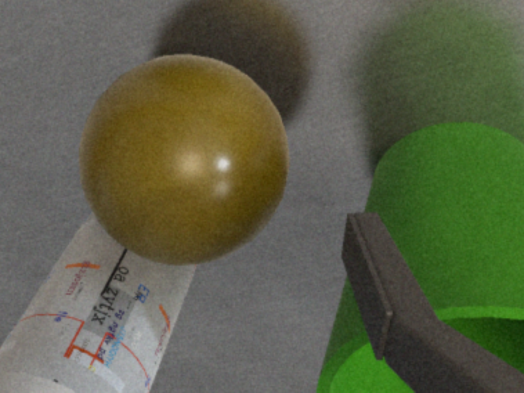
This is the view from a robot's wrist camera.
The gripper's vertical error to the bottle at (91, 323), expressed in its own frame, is 6.1cm down.
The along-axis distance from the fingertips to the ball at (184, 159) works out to 3.8cm.
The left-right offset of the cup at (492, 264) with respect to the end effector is 7.2cm to the right.
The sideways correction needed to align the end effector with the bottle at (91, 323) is 2.2cm to the left.
